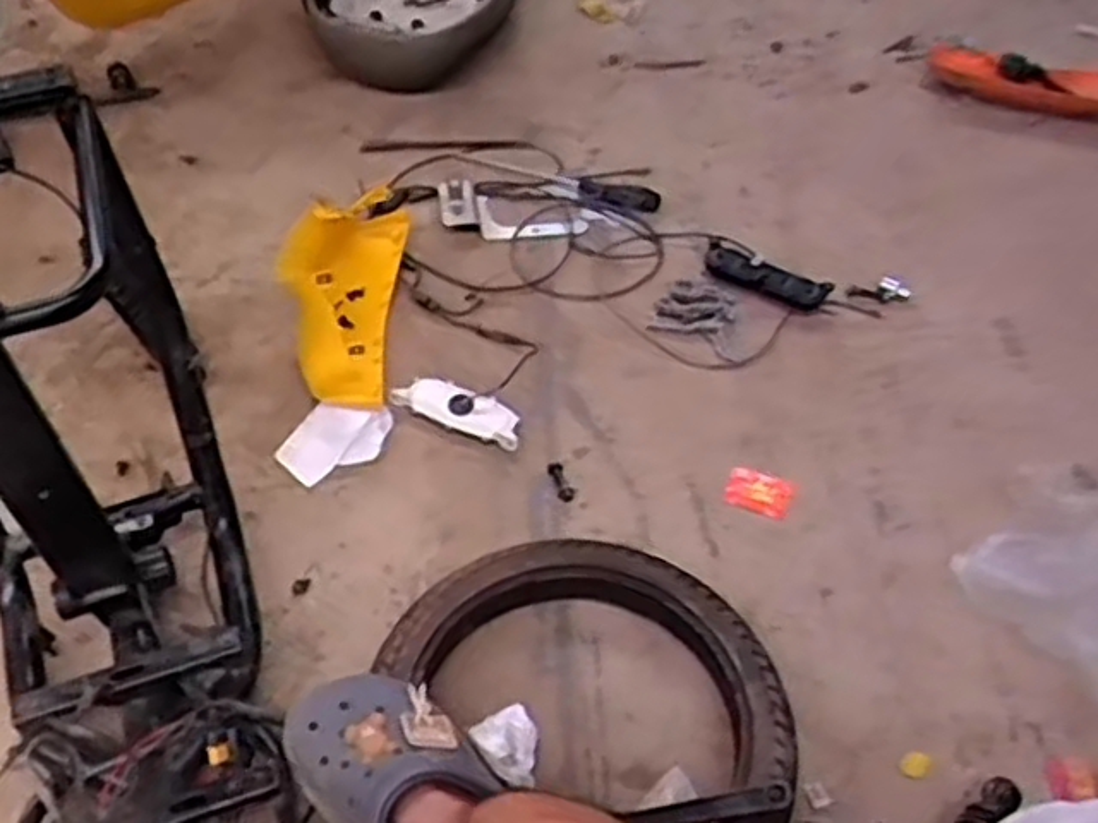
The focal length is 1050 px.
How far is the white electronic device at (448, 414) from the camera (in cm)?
115.8
